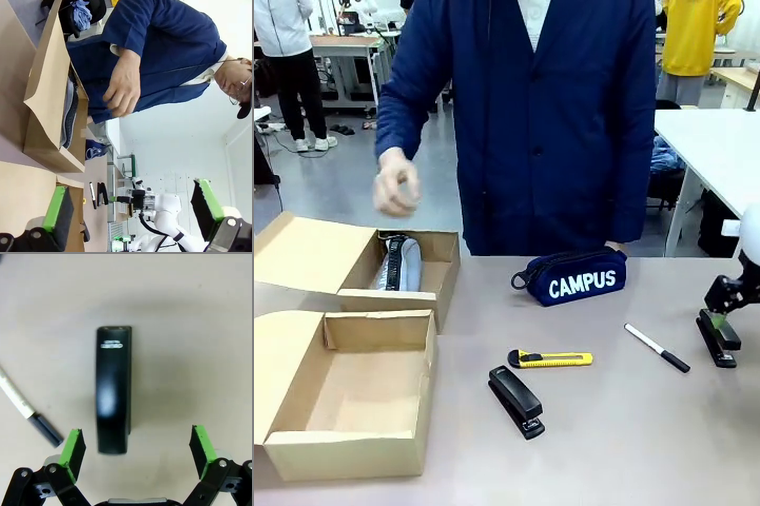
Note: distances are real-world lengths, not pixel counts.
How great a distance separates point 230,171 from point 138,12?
4.030m

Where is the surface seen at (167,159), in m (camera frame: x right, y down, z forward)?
(0.782, 0.620, 3.992)

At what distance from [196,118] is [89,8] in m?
2.561

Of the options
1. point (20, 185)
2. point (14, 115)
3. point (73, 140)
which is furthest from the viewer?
point (73, 140)

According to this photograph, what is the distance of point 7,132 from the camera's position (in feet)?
1.220

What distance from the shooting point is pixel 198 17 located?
0.604 m

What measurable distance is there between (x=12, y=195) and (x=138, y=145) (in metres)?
3.911

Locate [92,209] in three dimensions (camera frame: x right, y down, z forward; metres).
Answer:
(-0.148, 0.367, 0.899)

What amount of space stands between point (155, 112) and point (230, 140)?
5.533 feet

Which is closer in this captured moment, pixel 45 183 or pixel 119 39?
pixel 45 183

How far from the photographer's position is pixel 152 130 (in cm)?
398.9

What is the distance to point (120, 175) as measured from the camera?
2424 mm

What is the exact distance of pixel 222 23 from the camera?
257.8 centimetres

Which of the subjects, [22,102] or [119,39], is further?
[119,39]

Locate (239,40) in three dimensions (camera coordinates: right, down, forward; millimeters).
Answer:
(1643, -1242, 2686)

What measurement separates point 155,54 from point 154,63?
0.096ft

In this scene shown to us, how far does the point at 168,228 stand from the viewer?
2.897 ft

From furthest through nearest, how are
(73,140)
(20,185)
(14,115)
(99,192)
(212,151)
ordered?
(212,151), (99,192), (73,140), (14,115), (20,185)

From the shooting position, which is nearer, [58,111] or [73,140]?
[58,111]

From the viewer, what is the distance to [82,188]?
0.560 m

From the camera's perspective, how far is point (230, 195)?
3607 mm

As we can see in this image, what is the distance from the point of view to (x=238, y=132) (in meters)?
3.662

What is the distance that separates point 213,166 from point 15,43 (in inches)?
158.95
